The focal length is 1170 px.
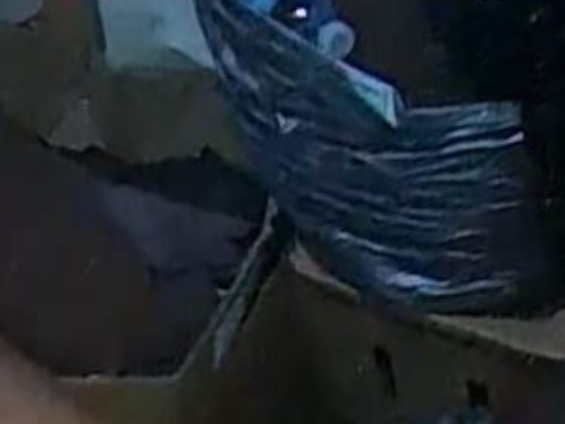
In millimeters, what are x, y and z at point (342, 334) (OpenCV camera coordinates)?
(68, 140, 1340)

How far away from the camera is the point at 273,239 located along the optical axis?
1305 millimetres

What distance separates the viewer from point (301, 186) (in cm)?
122.1

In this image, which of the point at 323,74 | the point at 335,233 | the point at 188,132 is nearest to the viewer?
the point at 323,74

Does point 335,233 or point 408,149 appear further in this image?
point 335,233

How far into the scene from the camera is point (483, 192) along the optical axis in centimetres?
114.3

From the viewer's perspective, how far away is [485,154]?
110.9cm

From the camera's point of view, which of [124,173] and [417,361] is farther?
[124,173]

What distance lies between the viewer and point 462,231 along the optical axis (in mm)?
1175

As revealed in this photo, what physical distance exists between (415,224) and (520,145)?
14.1 centimetres

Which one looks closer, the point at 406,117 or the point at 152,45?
the point at 406,117

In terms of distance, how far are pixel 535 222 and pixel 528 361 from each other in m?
0.183

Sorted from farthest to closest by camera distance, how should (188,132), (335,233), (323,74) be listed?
(188,132)
(335,233)
(323,74)

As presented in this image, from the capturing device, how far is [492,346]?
49.77 inches

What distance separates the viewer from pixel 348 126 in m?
1.109

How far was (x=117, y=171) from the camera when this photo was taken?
61.10 inches

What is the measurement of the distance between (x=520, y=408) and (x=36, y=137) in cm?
72.4

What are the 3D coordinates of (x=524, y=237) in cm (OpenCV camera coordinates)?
(24.3, 2.5, 117.2)

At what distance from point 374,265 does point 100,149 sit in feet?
1.578

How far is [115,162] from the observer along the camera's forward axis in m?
1.547

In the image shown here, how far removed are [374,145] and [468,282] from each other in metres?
0.201

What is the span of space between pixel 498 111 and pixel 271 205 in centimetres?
30.2

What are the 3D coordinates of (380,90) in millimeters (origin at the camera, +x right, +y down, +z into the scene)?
(88, -109, 1053)
